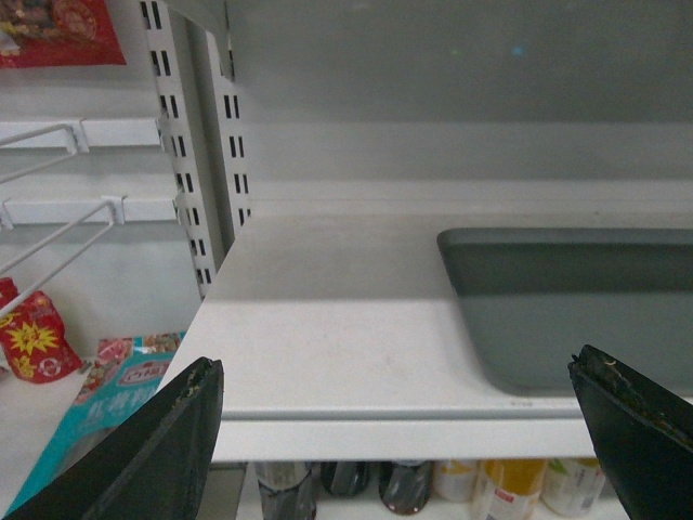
Input: The point at (130, 87) to the point at (435, 308), how far? Use mm.
Output: 440 mm
Input: distance the point at (207, 348) and the point at (317, 186)
Use mm.
Output: 297 mm
Input: The point at (169, 314) vs the point at (317, 186), which is nearer the lens?
Output: the point at (317, 186)
Input: Give the 3D distance separating the point at (25, 379) and the point at (175, 460). Use mm.
Output: 770 mm
Input: What's the range from the camera to the point at (207, 348)? Use mm.
Output: 367 mm
